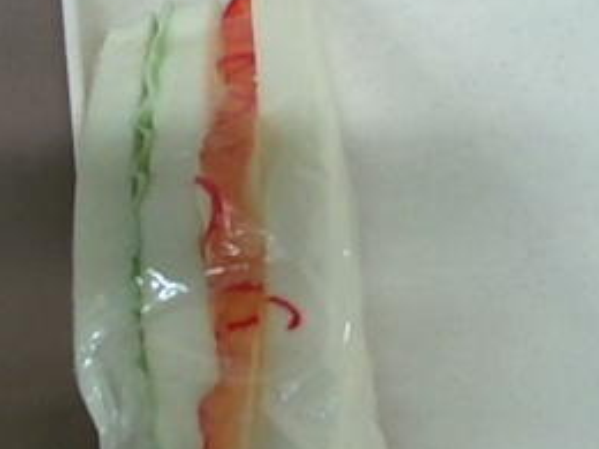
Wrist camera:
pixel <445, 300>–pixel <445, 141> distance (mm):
39
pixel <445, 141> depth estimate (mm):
208
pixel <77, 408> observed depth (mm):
236
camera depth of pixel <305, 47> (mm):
166
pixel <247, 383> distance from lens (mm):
131
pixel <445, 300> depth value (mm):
217
